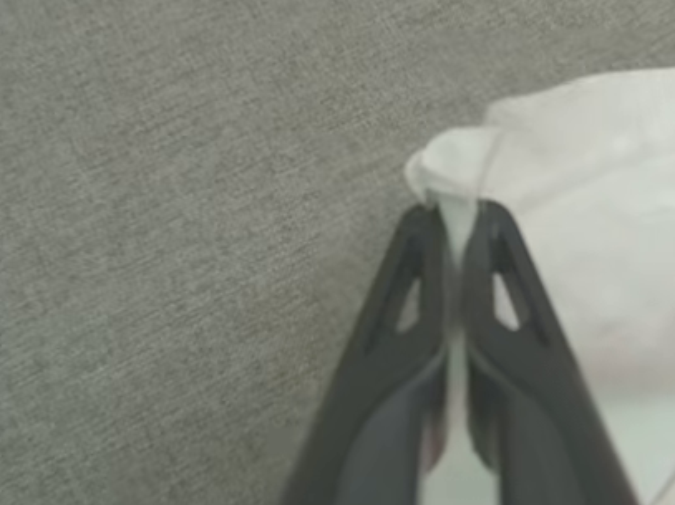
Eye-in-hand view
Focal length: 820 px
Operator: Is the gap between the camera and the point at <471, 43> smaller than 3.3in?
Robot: no
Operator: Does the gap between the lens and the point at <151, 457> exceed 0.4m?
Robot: no
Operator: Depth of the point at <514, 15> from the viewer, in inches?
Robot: about 7in
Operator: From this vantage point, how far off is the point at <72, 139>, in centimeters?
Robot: about 18cm
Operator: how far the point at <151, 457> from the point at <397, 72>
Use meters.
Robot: about 0.10m
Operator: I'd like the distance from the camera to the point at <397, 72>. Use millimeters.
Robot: about 181mm
